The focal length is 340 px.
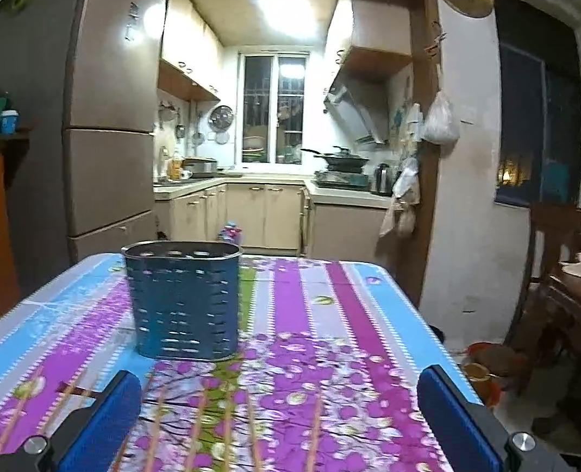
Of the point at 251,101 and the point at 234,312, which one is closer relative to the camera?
the point at 234,312

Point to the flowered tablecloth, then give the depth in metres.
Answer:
[364, 357], 0.431 metres

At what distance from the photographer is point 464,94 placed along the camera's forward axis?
1.40m

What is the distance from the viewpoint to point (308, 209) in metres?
2.10

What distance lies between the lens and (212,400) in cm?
33.1

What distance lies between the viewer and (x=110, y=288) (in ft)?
1.99

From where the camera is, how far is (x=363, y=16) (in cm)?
158.0

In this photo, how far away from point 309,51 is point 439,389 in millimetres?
3967

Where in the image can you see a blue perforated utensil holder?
(185, 302)

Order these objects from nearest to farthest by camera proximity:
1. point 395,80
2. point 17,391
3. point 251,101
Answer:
point 17,391, point 395,80, point 251,101

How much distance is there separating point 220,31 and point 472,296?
3.20 m

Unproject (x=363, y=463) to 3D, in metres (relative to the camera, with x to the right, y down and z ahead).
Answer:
(0.070, 0.207, 0.250)

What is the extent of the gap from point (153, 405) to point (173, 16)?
2.48m

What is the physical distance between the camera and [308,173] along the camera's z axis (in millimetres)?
3658

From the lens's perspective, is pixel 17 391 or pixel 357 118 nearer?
pixel 17 391

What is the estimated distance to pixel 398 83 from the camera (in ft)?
6.66

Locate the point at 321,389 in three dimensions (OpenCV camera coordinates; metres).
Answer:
(0.038, 0.179, 0.361)

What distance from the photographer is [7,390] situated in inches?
10.77

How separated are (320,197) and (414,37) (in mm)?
1096
